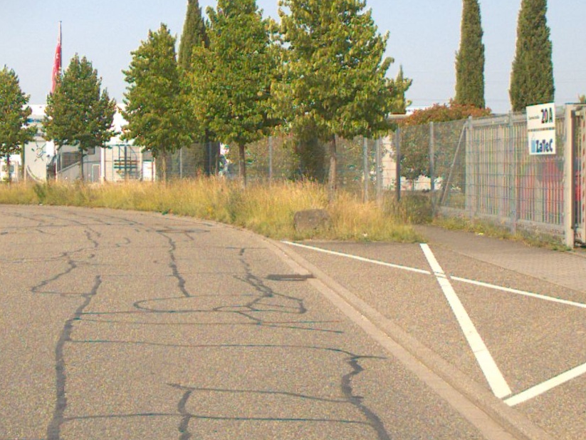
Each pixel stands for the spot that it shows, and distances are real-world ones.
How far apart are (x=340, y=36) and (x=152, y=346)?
13696 millimetres

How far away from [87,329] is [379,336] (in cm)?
266

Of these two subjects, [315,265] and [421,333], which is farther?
[315,265]

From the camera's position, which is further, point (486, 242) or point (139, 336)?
point (486, 242)

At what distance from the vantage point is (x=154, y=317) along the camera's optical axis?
11.3m

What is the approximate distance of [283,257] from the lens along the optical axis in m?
18.5

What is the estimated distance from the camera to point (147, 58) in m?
37.8

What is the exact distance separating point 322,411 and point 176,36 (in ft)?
105

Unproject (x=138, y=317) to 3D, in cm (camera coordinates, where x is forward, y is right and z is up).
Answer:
(1133, -152, -92)

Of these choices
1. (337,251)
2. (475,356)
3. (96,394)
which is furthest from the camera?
(337,251)

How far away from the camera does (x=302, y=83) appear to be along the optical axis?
22.3m

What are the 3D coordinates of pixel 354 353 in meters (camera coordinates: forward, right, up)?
(9.57, 0.50, -1.04)

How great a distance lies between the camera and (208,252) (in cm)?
1923

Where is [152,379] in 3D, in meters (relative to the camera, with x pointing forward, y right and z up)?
(8.17, -1.00, -1.08)

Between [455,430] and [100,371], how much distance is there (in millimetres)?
2776

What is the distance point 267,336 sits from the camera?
33.8 ft

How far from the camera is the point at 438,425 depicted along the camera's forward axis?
7.12m

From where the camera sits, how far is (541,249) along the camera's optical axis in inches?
705

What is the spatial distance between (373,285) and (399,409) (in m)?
6.58

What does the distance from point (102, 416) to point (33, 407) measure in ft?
1.48

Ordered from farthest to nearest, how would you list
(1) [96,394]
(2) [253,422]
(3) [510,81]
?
1. (3) [510,81]
2. (1) [96,394]
3. (2) [253,422]

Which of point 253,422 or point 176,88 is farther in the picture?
point 176,88

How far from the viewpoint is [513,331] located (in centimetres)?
1030
